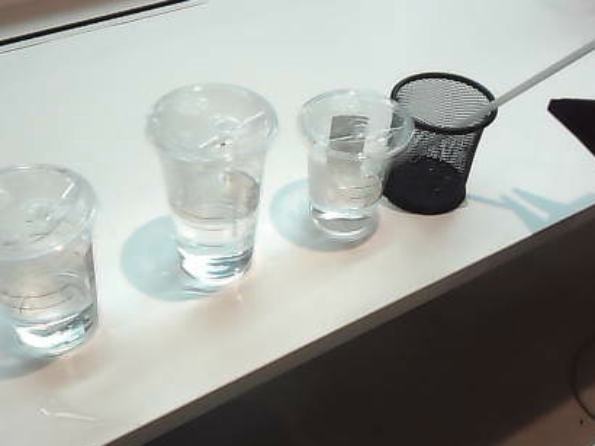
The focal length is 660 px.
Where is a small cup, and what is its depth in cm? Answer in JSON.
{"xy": [21, 221], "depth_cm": 43.6}
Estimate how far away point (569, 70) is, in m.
0.804
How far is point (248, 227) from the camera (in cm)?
52.6
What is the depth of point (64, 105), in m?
0.742
